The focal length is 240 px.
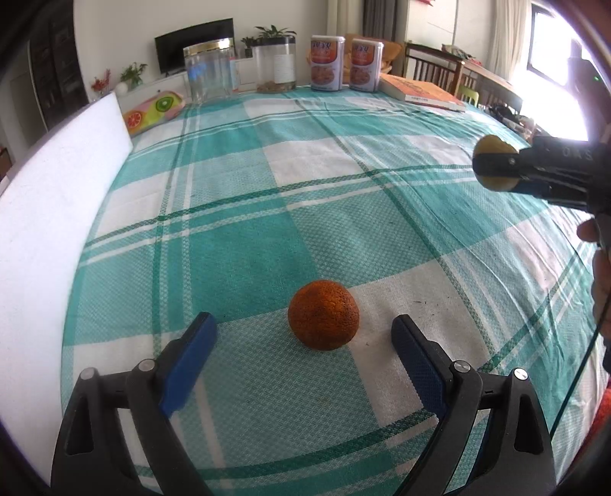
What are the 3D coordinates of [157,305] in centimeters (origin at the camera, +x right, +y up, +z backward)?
(-8.6, -3.1, -11.9)

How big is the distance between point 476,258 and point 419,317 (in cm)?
7.5

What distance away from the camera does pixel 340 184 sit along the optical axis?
186 mm

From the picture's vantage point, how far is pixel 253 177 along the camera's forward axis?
0.629ft

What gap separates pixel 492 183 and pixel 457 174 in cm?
8.0

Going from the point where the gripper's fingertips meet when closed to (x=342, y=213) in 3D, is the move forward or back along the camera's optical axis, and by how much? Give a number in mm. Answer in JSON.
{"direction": "forward", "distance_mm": 32}

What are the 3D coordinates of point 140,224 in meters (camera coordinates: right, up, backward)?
(-0.133, 0.023, -0.160)

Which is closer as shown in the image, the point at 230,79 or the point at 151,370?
the point at 151,370

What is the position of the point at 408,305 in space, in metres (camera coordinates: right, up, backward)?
(0.059, -0.029, -0.120)

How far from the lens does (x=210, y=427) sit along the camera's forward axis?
3.20 inches

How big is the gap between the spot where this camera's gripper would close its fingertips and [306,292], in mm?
35

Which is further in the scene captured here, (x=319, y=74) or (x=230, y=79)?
(x=319, y=74)

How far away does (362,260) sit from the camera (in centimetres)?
13.9

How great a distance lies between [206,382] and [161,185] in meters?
0.184

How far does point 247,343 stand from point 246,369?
0.043 ft

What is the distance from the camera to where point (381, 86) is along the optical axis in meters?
0.403

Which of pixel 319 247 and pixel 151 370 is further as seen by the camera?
pixel 319 247

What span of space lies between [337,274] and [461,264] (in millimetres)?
91

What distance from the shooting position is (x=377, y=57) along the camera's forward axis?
1.082 ft

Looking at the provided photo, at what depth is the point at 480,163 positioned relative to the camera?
13.5 cm

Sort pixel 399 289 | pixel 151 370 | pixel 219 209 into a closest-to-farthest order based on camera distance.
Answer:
pixel 151 370 < pixel 399 289 < pixel 219 209

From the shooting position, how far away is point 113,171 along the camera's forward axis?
20.7 centimetres

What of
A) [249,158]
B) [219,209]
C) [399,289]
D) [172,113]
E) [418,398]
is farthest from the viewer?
[172,113]

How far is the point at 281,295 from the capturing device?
0.411ft

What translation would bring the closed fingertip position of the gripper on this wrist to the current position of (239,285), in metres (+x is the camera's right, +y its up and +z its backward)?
(-0.035, 0.016, 0.002)

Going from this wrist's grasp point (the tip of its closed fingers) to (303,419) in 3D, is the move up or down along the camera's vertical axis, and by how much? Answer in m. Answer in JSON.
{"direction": "down", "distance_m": 0.040}

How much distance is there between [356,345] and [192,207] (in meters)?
0.154
